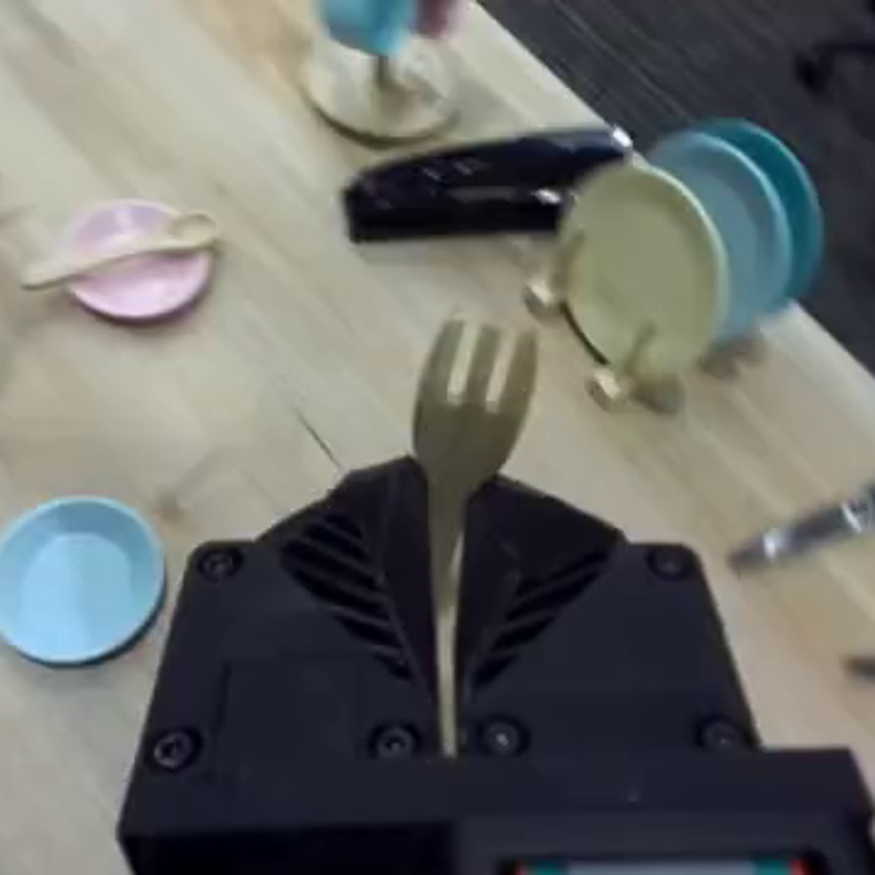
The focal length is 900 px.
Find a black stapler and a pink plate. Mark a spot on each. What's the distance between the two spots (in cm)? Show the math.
Black stapler: at (485, 186), depth ≈ 53.4 cm
Pink plate: at (147, 289), depth ≈ 49.6 cm
Gap in the image plane ≈ 20.0 cm
Depth gap = 53.4 − 49.6 = 3.8 cm
Distance = √(gap in the image plane² + depth gap²) = √(20.0² + 3.8²) = 20.4 cm
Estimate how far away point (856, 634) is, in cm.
48.9
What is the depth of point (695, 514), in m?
0.505
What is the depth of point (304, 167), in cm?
56.3
